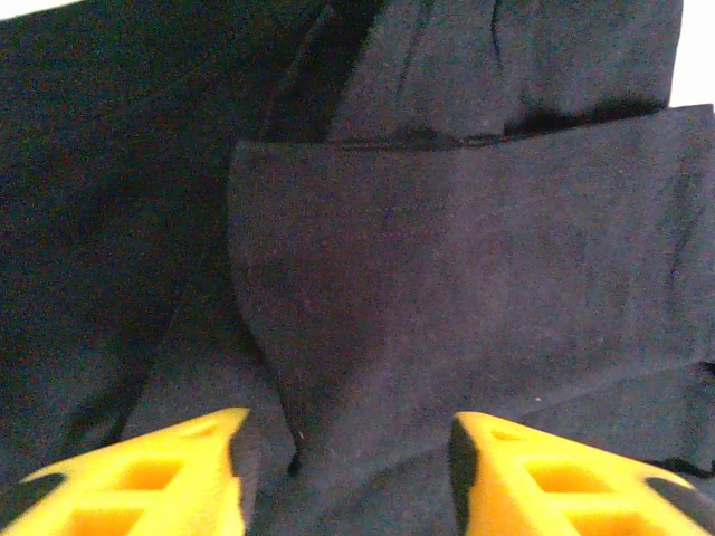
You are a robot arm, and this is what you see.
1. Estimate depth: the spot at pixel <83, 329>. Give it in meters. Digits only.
0.108
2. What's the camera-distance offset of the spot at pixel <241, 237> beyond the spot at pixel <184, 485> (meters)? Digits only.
0.050
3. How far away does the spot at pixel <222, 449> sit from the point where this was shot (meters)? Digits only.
0.075
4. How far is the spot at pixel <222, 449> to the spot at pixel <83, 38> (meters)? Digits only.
0.098
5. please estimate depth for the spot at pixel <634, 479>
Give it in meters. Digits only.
0.063
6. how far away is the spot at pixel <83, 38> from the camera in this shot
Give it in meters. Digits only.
0.102
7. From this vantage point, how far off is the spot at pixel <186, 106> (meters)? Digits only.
0.113
